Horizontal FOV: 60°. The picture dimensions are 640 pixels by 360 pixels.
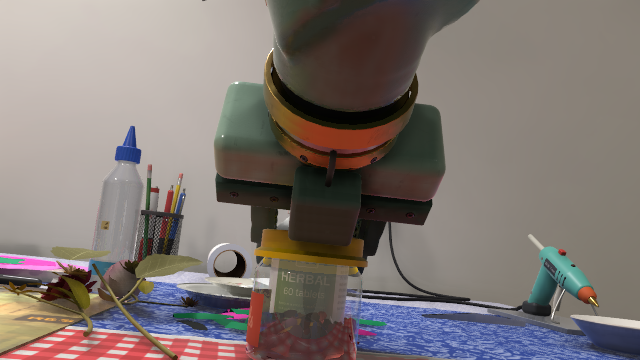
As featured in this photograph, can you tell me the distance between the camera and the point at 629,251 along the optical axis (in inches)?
46.63

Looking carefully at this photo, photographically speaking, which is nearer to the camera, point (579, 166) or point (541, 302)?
point (541, 302)

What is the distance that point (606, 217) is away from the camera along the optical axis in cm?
118.7

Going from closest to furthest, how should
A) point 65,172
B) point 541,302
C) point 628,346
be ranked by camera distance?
point 628,346, point 541,302, point 65,172

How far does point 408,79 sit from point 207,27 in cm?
97.3

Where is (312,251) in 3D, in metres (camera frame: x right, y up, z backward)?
(-0.004, -0.036, -0.274)

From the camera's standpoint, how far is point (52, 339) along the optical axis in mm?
280

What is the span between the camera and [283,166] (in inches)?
10.32

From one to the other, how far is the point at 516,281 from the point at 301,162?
1002 millimetres

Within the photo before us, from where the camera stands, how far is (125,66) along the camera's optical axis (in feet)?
3.57

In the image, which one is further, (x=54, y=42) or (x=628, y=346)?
(x=54, y=42)

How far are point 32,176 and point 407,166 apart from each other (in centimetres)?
97.7

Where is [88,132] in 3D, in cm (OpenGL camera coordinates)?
(-44.8, 9.2, -106.5)

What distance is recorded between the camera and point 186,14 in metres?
1.12

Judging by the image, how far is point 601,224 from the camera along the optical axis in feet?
3.88

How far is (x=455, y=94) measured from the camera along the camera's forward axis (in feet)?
3.85

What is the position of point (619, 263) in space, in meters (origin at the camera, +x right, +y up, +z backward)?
(0.641, -0.179, -1.178)

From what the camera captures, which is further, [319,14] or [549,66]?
[549,66]

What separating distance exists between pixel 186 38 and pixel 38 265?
0.65 m

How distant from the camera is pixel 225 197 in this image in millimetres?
286

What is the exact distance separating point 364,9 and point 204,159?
3.082 feet

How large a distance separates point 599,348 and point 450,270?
62.9 centimetres

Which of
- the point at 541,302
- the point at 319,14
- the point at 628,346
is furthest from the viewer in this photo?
the point at 541,302
